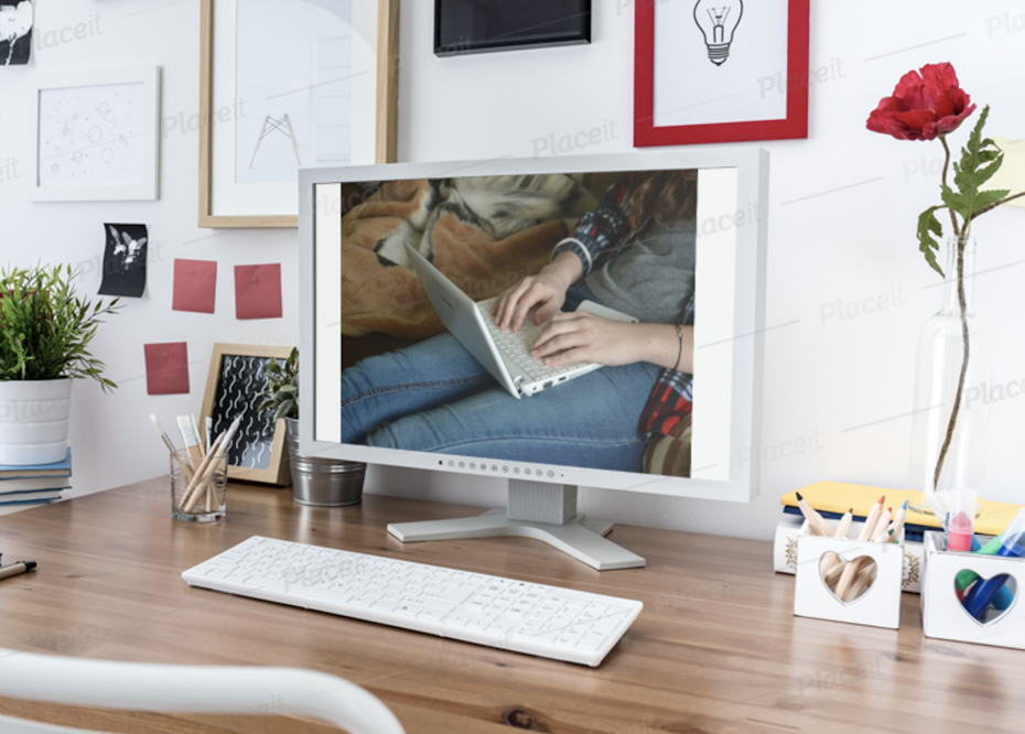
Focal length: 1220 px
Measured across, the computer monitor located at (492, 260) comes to 0.47 m.
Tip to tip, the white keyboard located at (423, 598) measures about 0.39 m.
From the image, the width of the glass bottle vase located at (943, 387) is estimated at 0.07 m.
